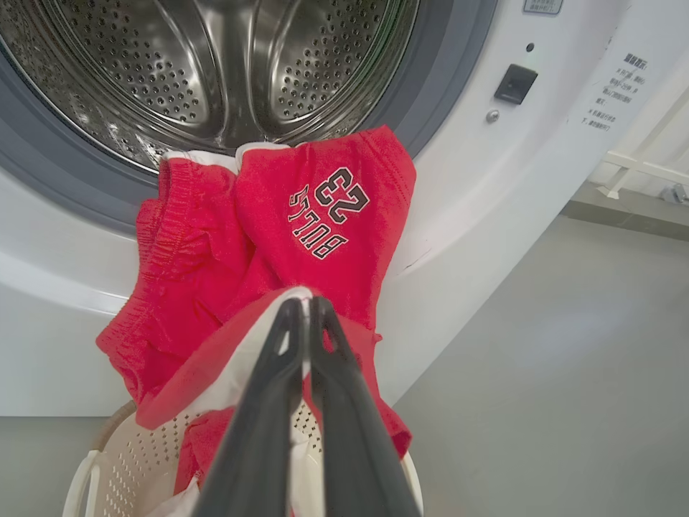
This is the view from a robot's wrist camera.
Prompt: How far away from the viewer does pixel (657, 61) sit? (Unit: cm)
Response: It's about 24.3 cm away.

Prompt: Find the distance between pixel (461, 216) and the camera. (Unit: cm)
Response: Maybe 30.1 cm.

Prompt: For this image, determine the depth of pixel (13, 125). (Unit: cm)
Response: It's 22.6 cm away.

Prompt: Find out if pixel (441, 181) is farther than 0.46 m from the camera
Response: Nope

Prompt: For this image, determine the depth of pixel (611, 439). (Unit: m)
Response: About 0.675 m from the camera.

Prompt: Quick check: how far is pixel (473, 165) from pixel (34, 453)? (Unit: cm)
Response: 57.7 cm

